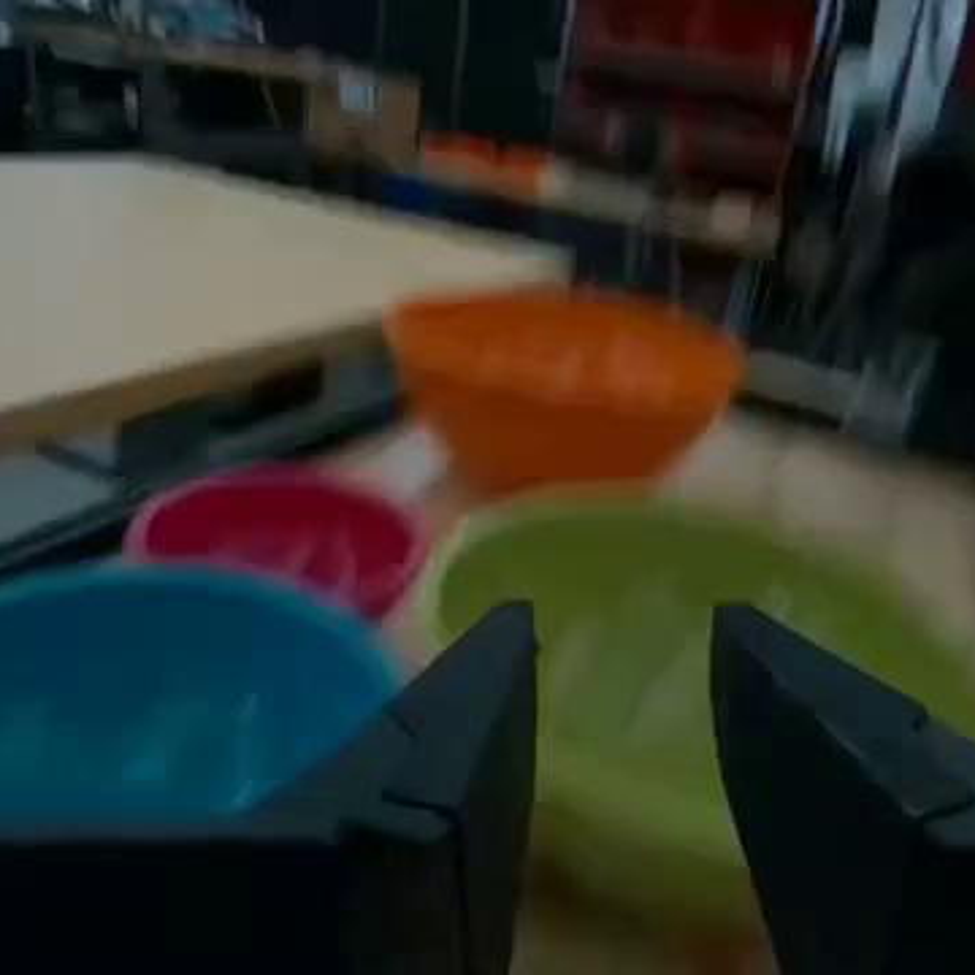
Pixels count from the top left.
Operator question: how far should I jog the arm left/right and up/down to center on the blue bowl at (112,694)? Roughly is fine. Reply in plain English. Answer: The lateral and vertical move bringing the gripper in line with the blue bowl at (112,694) is 155 mm left and 100 mm down.
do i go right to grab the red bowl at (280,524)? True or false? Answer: False.
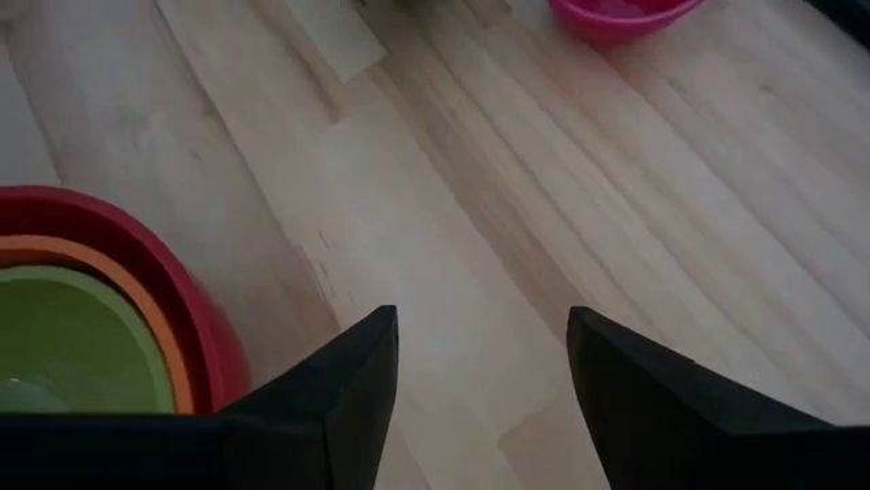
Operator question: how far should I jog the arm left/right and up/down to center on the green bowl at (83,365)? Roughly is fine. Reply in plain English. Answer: The lateral and vertical move bringing the gripper in line with the green bowl at (83,365) is 216 mm left and 96 mm down.
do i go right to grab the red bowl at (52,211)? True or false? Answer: False.
